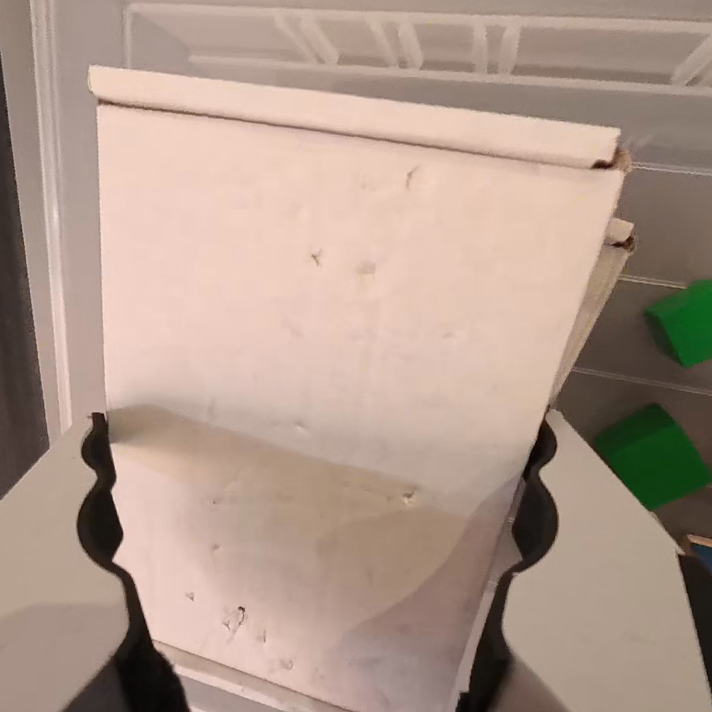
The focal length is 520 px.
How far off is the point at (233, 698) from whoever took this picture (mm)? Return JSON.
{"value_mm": 253}
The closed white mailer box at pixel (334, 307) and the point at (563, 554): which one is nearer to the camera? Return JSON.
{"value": "point at (563, 554)"}
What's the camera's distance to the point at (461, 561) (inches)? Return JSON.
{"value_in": 4.7}
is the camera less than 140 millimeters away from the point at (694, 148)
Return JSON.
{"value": false}
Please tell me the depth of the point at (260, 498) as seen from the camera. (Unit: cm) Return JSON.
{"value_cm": 12.7}
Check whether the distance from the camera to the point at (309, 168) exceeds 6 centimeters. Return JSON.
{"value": true}
